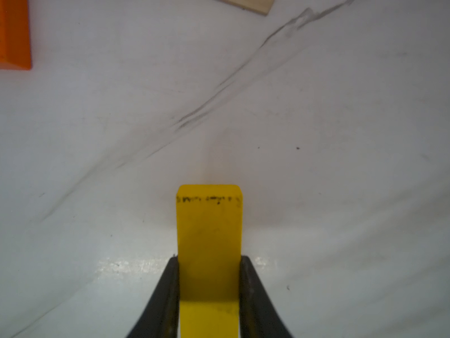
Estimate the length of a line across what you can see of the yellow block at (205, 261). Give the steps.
Physical size ~ 2.7 cm
Opposite edges: (178, 261), (239, 261)
Apparent size = 239 - 178 = 61 px
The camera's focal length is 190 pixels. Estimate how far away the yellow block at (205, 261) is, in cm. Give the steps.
Distance from the camera = focal length * physical size / apparent size = 190 * 2.7 / 61 = 8.4 cm
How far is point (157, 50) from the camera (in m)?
0.10
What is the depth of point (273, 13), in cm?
10.2
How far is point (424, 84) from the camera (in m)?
0.10
